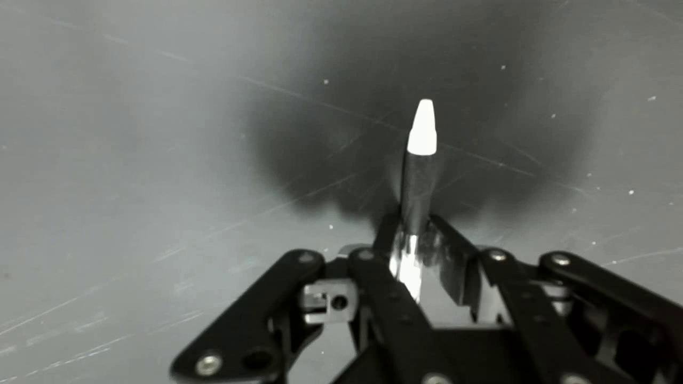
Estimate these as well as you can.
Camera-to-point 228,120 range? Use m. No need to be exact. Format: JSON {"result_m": 0.15}
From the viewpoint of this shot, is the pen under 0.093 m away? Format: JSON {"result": false}
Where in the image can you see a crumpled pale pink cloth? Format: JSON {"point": null}
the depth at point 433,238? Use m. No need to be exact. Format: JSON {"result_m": 0.16}
